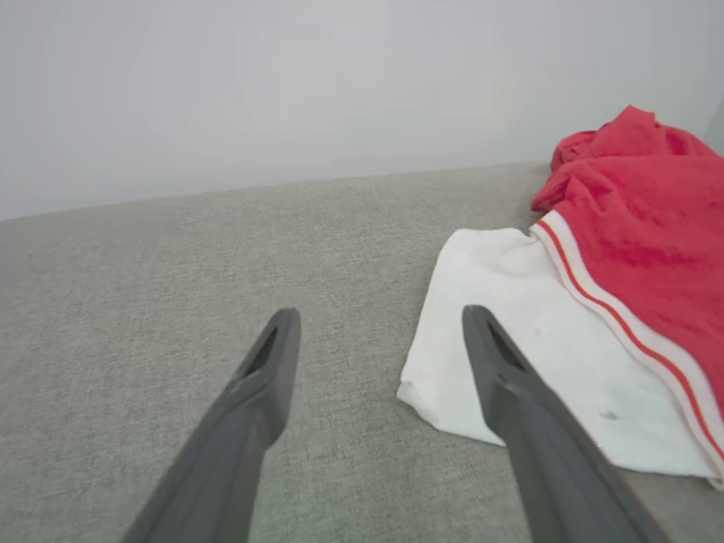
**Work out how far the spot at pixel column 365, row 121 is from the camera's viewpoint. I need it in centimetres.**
48

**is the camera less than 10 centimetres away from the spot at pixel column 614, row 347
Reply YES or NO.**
NO.

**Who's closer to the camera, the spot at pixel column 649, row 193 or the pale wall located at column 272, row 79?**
spot at pixel column 649, row 193

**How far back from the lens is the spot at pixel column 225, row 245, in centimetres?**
28

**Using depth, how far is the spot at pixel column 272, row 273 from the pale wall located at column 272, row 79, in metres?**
0.28

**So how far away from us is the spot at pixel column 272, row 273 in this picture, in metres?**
0.25

